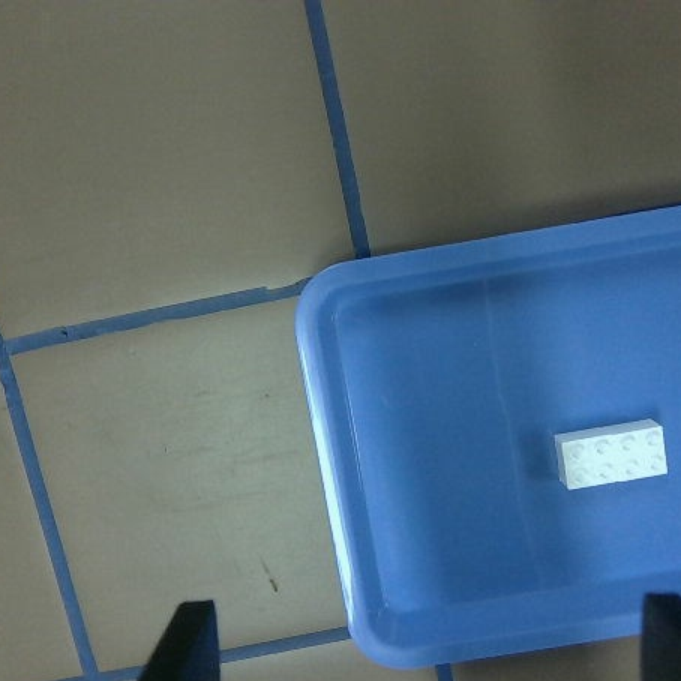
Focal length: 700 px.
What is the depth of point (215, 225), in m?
0.438
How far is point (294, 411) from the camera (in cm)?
45.7
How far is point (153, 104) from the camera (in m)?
0.427
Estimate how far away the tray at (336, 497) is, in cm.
44.8
